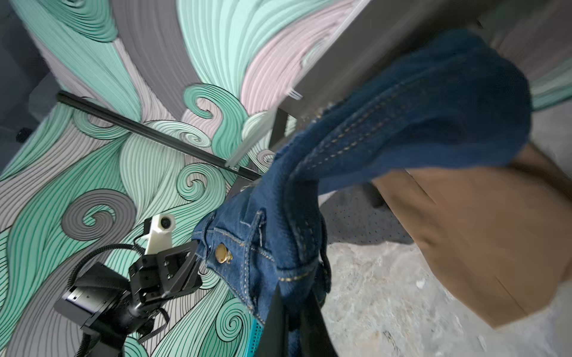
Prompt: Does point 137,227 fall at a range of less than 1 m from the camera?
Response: Yes

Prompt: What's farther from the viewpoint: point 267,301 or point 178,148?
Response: point 178,148

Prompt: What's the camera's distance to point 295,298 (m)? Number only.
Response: 0.077

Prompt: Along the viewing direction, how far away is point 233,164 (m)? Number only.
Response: 0.814

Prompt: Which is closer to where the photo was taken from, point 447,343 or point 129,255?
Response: point 447,343

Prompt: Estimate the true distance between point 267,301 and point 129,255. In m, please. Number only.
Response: 0.773

